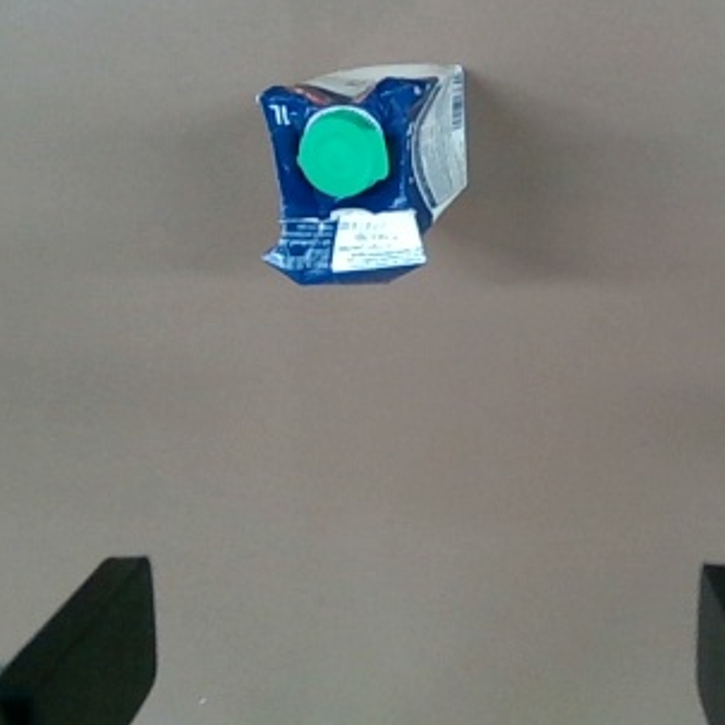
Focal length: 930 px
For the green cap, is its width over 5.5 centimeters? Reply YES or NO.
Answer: NO
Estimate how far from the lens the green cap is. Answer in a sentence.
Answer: I'd estimate 34.4 centimeters.
